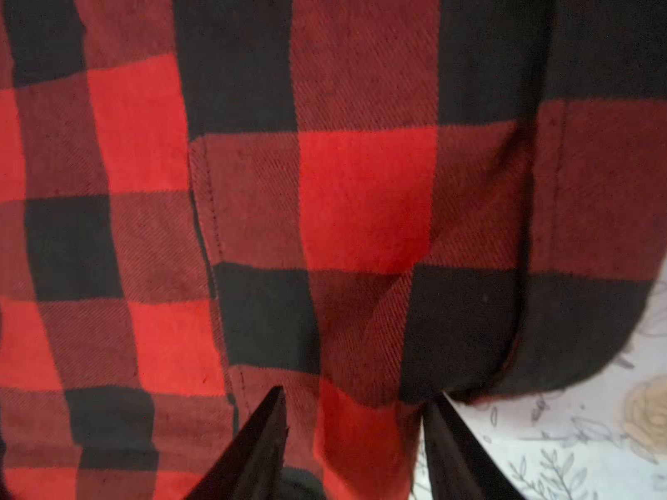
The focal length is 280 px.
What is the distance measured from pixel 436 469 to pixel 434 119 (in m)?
0.094

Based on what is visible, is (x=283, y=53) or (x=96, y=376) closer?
(x=283, y=53)

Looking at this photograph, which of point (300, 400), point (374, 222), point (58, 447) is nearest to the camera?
point (374, 222)

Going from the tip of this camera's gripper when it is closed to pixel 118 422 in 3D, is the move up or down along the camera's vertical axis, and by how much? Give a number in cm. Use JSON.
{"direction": "down", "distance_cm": 2.5}

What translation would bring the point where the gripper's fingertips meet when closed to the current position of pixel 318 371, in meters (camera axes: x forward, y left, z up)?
(0.015, 0.012, 0.005)

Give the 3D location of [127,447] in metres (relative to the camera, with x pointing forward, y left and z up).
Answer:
(0.140, 0.094, -0.085)

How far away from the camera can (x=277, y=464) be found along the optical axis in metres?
0.087

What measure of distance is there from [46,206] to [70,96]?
40 millimetres

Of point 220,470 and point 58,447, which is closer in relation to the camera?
point 220,470

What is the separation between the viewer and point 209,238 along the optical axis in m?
0.104

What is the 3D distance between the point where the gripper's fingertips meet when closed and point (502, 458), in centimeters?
6.1

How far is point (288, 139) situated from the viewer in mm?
88

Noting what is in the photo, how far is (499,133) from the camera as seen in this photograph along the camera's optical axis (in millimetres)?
71

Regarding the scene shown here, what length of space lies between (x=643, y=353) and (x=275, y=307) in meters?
0.121

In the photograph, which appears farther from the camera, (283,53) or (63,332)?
(63,332)

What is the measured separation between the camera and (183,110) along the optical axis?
0.096 metres

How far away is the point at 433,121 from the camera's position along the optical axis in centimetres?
7.5

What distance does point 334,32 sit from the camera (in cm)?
7.7

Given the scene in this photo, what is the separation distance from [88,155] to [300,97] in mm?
83

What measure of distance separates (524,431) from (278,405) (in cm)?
8.6

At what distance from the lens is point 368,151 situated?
8.3cm

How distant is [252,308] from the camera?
10.9 centimetres

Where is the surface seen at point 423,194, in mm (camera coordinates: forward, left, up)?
(83, -27, 16)

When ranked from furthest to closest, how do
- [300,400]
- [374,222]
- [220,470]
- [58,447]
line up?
[58,447] → [300,400] → [374,222] → [220,470]

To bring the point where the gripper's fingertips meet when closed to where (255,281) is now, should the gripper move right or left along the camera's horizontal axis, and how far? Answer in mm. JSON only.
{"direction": "left", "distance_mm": 34}

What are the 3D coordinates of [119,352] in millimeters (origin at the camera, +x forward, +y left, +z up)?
(126, 89, -40)

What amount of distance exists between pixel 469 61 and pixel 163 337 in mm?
140
